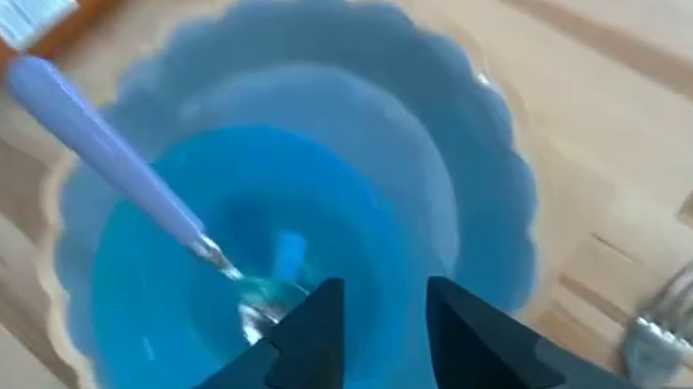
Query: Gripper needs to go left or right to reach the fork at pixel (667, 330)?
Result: Right
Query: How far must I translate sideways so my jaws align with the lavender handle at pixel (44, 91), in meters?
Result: 0.117 m left
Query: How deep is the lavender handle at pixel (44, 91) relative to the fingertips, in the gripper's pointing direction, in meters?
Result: Approx. 0.073 m
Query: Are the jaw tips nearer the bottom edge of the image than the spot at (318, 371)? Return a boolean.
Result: False
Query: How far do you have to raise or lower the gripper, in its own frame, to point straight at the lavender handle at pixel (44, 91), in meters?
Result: 0.040 m up
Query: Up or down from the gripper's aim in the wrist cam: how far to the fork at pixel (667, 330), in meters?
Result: 0.057 m down
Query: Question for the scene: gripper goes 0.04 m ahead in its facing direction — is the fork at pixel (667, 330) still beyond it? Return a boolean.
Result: True
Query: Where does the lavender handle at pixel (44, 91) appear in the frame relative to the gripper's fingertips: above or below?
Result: Above
